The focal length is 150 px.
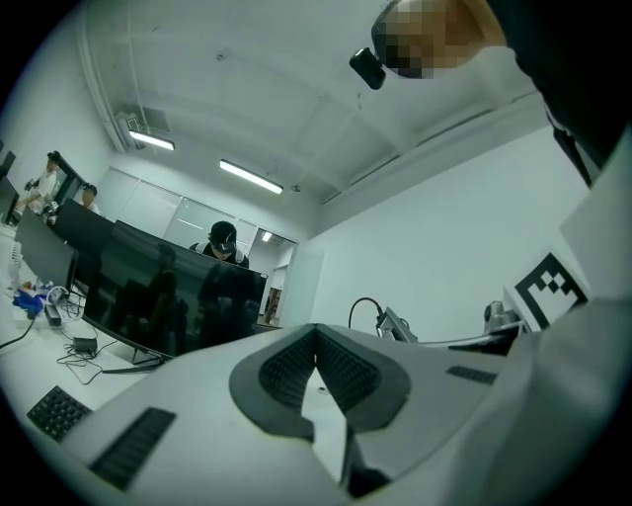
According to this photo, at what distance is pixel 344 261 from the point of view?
6.713 feet

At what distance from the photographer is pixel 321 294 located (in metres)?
2.240

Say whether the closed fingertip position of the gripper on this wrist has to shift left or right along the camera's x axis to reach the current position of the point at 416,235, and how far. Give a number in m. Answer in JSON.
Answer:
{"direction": "right", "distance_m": 0.950}

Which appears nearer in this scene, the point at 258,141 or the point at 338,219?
the point at 258,141

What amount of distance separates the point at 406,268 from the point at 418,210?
607 mm

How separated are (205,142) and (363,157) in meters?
3.197

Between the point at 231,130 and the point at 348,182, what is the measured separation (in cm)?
237.4

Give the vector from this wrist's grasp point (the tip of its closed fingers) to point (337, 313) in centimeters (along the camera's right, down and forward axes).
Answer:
(26.8, 73.6, 171.7)

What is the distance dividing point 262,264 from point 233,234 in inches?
91.97

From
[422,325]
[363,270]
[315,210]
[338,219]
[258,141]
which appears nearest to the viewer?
[422,325]

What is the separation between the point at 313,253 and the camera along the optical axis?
284.4 centimetres

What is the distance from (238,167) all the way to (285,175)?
1194mm

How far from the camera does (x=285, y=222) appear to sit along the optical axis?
3.151 meters

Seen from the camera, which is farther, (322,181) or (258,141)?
(322,181)

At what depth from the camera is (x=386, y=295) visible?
4.444 ft

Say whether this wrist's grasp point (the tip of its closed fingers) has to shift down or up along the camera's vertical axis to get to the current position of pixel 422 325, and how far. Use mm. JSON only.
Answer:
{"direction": "down", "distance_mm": 532}

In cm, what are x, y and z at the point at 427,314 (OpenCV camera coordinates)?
(88.5, 49.5, 97.3)

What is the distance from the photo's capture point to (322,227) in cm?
334.0

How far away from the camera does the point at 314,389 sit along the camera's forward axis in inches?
20.83

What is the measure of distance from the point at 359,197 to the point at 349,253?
1210mm

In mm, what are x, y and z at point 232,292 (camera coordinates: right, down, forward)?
(-283, 134, 460)

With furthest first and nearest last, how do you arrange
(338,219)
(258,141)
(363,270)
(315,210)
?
(315,210) > (338,219) > (258,141) > (363,270)

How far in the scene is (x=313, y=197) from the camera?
357.6 cm

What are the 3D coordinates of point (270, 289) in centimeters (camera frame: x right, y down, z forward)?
(-102.4, 81.9, 321.0)

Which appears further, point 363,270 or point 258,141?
point 258,141

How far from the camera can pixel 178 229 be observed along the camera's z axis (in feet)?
6.820

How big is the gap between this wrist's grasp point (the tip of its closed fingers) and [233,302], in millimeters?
462
